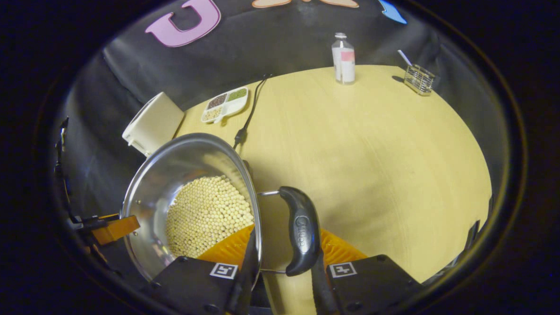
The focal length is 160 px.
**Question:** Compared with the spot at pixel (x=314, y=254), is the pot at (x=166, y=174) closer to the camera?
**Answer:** No.

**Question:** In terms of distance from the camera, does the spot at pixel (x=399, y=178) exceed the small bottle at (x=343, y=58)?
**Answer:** No.

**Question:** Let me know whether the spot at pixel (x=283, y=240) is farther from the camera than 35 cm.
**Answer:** No.

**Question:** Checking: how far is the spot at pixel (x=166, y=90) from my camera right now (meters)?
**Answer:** Around 0.470 m.

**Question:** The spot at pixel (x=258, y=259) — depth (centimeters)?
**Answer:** I'd estimate 8.0 cm.

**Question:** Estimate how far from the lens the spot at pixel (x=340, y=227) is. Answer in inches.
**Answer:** 6.6 in.

